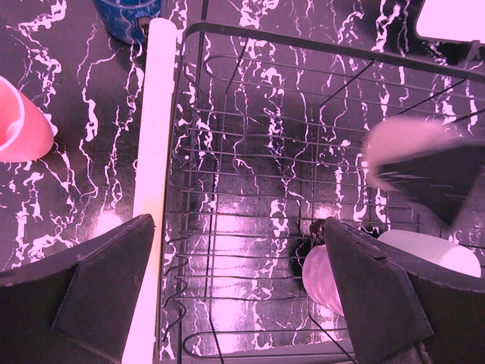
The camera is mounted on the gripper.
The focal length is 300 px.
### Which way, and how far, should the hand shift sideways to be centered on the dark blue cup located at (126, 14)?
left 0.126 m

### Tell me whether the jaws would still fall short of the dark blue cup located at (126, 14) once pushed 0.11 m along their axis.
yep

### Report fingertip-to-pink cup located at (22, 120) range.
0.238 m

